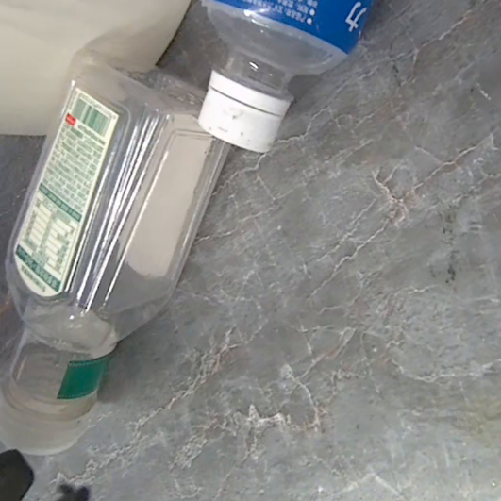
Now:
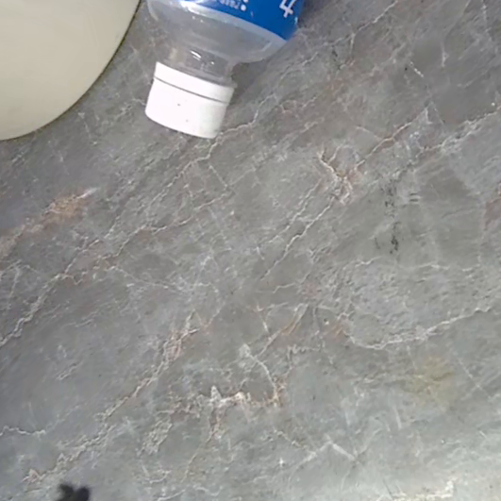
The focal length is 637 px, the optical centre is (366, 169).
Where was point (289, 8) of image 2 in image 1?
[354, 21]
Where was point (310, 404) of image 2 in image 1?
[353, 432]
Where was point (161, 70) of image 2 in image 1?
[217, 79]
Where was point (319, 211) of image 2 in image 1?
[371, 233]
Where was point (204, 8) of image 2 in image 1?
[267, 19]
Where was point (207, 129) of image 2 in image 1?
[261, 143]
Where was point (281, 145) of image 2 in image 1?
[334, 161]
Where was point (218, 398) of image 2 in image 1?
[256, 418]
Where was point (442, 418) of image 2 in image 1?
[495, 460]
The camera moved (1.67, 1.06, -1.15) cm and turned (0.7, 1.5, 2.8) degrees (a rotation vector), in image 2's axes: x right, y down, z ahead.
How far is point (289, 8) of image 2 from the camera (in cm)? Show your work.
In image 1: (354, 21)
Lens distortion: small, but non-square pixels can throw off triangulation
Estimated depth ≈ 23.8 cm
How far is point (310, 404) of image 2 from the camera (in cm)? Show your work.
In image 1: (353, 432)
Lens distortion: small, but non-square pixels can throw off triangulation
Estimated depth ≈ 26.7 cm
